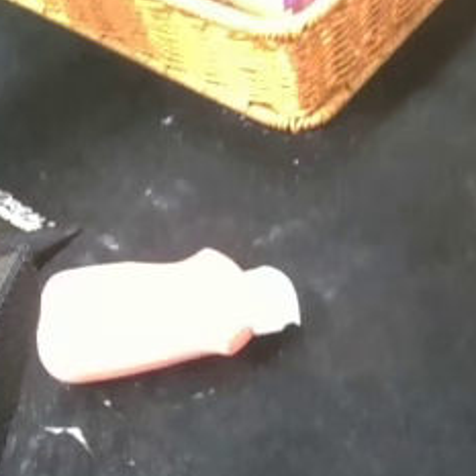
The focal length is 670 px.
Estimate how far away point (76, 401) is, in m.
0.31
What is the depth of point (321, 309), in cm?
30.2
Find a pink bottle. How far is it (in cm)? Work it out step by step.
Position in the image: (139, 315)
Edge pixels: (157, 263), (174, 362)
Size in pixels = √((174 − 157)² + (362 − 263)²) = 100 px
Actual size ≈ 4.7 cm
Distance from the camera = focal length × actual size / size in pixels = 670 × 4.7 / 100 = 31.5 cm
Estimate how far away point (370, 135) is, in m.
0.35
